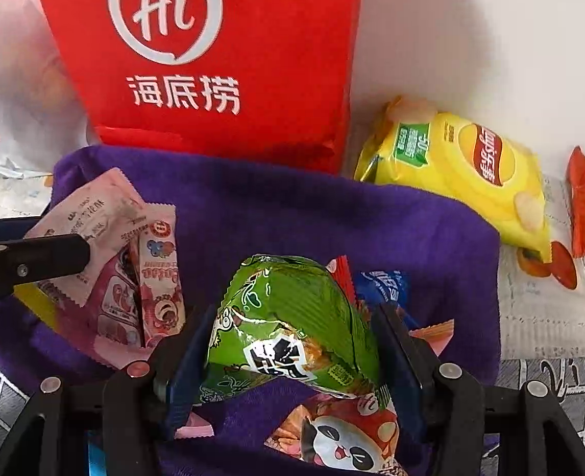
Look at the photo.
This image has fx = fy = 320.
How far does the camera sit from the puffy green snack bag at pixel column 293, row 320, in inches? 3
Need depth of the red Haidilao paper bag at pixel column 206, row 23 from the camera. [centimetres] 14
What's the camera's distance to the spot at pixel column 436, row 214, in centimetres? 20
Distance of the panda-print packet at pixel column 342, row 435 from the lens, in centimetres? 12
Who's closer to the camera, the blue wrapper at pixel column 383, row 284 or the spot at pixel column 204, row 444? spot at pixel column 204, row 444
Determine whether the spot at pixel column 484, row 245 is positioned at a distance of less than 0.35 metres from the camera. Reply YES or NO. YES.
